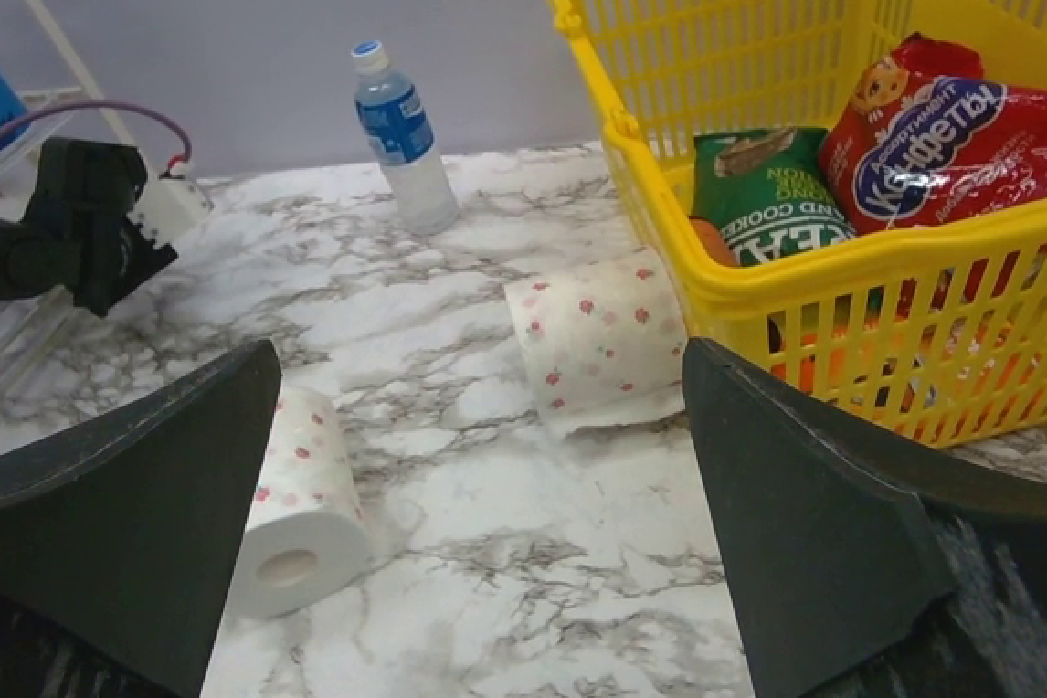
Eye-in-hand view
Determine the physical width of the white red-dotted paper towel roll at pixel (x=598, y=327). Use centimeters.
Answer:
About 11.1 centimeters
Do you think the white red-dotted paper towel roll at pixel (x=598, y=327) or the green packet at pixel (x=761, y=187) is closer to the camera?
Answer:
The white red-dotted paper towel roll
